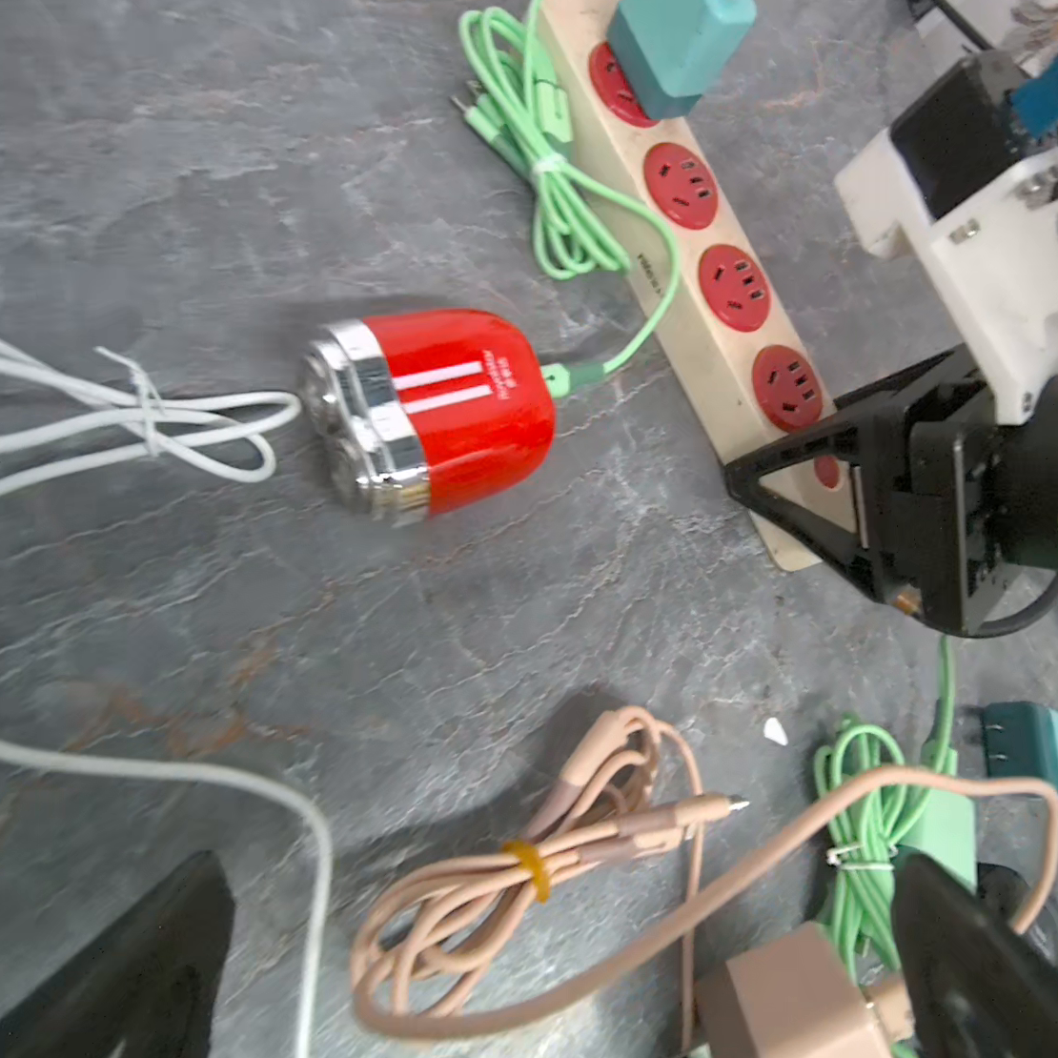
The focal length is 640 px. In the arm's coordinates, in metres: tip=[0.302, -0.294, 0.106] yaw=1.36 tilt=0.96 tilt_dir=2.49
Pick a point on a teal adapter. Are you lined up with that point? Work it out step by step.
Teal adapter: pixel (678, 25)
Where the gripper would land if lowered vertically: (386, 847)
Offset right in the image: about 0.058 m
Offset up in the image: about 0.253 m
Image right, in the arm's axes = (cos(yaw), sin(yaw)) = (cos(1.36), sin(1.36)) = (0.209, 0.978)
Image up, in the arm's axes = (-sin(yaw), cos(yaw)) = (-0.978, 0.209)
Move = offset right * image right + offset up * image up = 0.058 * (0.209, 0.978) + 0.253 * (-0.978, 0.209) = (-0.235, 0.110) m
Target = tip + move = (0.302, -0.294) + (-0.235, 0.110) = (0.067, -0.184) m
Distance to move = sqrt((-0.235)^2 + 0.110^2) = 0.259 m
Lined up (within 0.02 m)? 0.259 >= 0.02, so no
